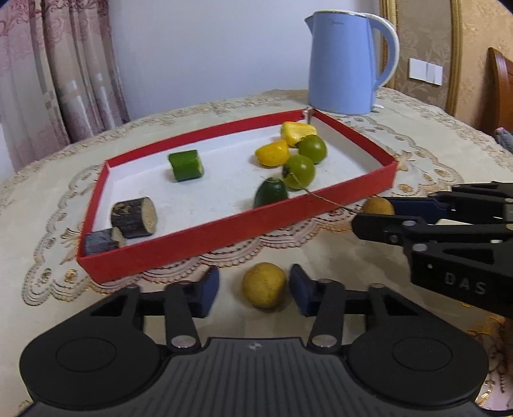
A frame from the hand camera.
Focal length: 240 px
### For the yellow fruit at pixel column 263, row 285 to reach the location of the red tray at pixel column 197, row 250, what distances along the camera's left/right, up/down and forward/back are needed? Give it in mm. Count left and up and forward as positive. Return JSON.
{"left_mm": 50, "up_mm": 14, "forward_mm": 42}

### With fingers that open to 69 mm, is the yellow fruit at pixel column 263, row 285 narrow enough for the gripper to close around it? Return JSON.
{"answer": true}

